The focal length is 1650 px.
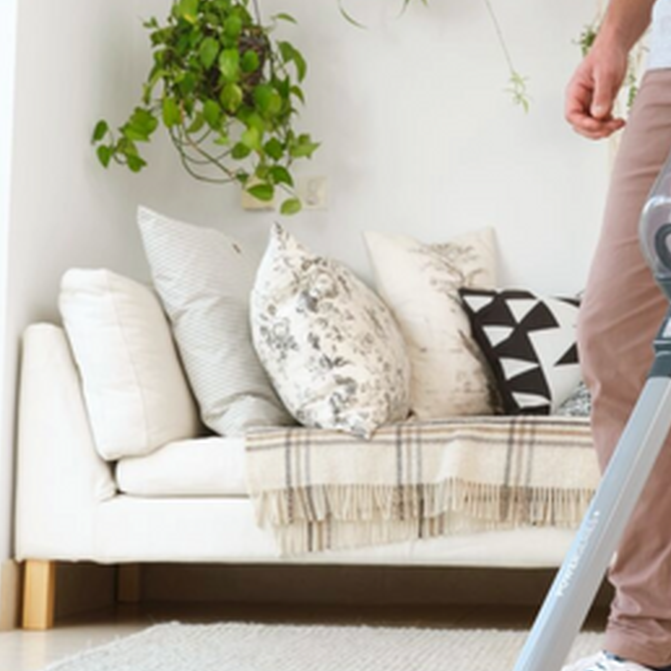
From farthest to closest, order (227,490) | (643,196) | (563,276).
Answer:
(563,276)
(227,490)
(643,196)

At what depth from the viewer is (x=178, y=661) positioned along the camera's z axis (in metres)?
2.62

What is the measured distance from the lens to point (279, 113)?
381 cm

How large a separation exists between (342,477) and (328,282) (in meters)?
0.41

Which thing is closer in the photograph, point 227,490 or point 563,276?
point 227,490

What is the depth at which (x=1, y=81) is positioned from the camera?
329cm

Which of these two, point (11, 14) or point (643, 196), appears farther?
point (11, 14)

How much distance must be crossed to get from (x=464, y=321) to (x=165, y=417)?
2.34ft

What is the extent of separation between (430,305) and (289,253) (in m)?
0.42

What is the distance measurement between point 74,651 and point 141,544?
0.92ft

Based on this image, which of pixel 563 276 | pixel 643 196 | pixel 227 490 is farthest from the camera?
pixel 563 276

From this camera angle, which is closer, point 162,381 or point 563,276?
point 162,381

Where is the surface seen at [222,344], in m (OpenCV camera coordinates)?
(-0.22, 0.02, 3.34)

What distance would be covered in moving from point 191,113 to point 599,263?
2042mm

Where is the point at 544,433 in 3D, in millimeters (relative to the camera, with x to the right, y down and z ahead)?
(379, 176, 2988)

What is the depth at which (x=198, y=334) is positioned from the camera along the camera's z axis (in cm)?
335

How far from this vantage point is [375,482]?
3.02 m

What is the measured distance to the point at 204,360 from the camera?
3.33 meters

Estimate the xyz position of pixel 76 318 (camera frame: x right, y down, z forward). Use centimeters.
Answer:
(-50, -4, 326)

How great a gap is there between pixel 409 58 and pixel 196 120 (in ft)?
1.93

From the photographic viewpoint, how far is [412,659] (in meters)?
2.65

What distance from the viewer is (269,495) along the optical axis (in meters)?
3.06

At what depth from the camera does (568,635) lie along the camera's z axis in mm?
1234
